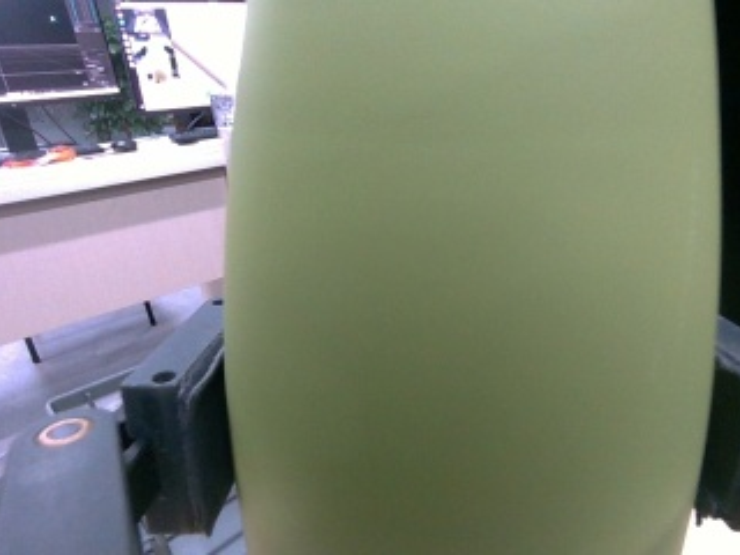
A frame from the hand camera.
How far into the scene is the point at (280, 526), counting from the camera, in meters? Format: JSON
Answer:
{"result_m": 0.071}
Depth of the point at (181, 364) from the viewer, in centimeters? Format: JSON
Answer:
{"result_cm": 7.5}
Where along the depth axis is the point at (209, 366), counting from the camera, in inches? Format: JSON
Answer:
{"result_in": 3.0}
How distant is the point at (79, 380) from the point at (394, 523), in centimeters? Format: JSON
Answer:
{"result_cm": 199.9}
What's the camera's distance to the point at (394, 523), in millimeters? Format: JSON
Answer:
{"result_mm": 63}
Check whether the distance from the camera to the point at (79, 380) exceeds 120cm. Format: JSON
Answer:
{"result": true}
